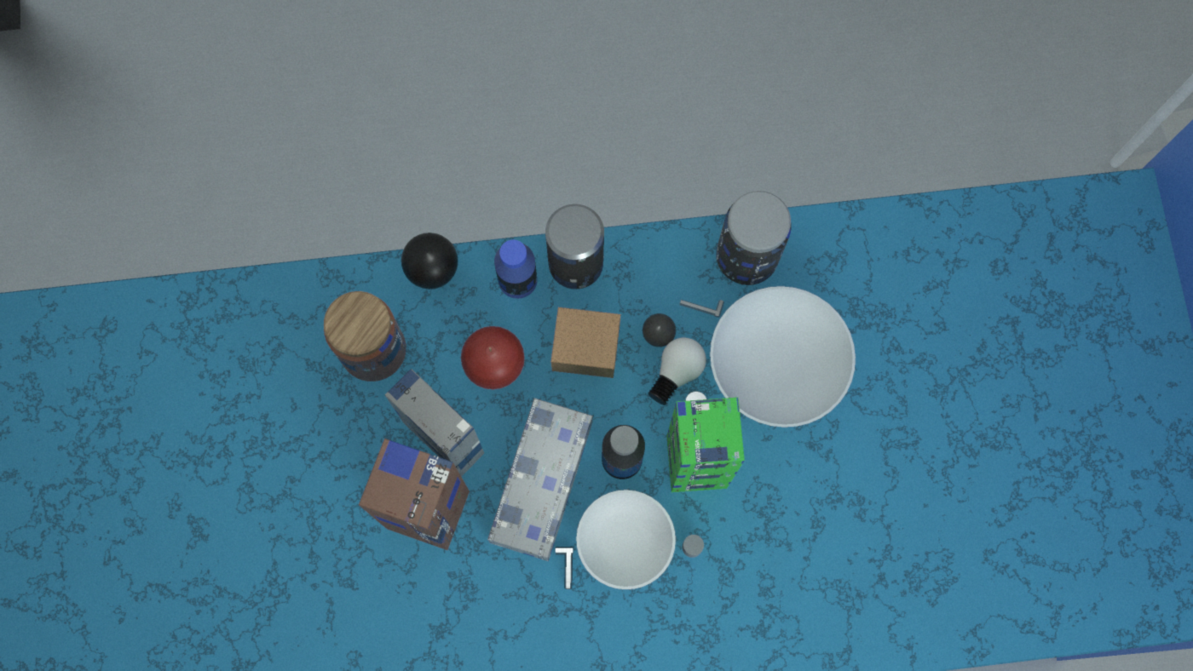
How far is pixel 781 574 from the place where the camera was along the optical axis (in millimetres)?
1572

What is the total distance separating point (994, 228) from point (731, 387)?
38.3cm

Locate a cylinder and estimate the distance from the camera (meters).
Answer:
(693, 546), 1.554 meters

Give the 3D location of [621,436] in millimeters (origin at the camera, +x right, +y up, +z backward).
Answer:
(27, -108, -1487)

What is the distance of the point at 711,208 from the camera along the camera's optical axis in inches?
96.41

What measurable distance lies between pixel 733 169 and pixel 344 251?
0.702m

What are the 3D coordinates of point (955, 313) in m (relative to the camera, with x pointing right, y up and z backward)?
(0.428, 0.026, -1.651)

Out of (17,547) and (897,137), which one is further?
(897,137)

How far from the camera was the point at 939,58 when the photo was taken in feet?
8.283

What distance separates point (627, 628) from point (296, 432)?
0.445 m

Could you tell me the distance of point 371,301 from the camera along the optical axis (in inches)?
59.97

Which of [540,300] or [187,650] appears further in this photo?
[540,300]

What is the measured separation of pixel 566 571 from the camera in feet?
5.131

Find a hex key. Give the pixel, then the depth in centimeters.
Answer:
[703, 308], 164.6 centimeters

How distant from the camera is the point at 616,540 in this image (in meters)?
1.577

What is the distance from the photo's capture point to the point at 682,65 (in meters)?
2.520

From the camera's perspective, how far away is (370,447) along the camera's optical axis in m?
1.608

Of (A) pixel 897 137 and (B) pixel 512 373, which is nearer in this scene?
(B) pixel 512 373

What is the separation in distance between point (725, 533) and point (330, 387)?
0.491 metres
